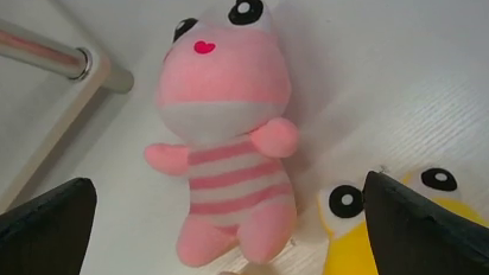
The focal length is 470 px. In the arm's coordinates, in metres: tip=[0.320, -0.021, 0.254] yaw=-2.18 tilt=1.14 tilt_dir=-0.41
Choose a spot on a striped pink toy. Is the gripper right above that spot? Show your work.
Striped pink toy: at (224, 89)
Going straight down, the gripper lands at: (341, 208)
Gap right in the picture ≈ -0.068 m
Gap up in the picture ≈ 0.080 m
Picture right, in the arm's axes = (cos(yaw), sin(yaw)) = (cos(-2.18), sin(-2.18)) = (-0.572, -0.820)
Picture up, in the arm's axes = (-sin(yaw), cos(yaw)) = (0.820, -0.572)
Move = gap right × picture right + gap up × picture up = -0.068 × (-0.572, -0.820) + 0.080 × (0.820, -0.572) = (0.104, 0.010) m
New position = tip + move = (0.320, -0.021) + (0.104, 0.010) = (0.424, -0.011) m
Length of the move = √(0.104² + 0.010²) = 0.104 m
Lined up (within 0.02 m)? 0.104 ≥ 0.02, so no
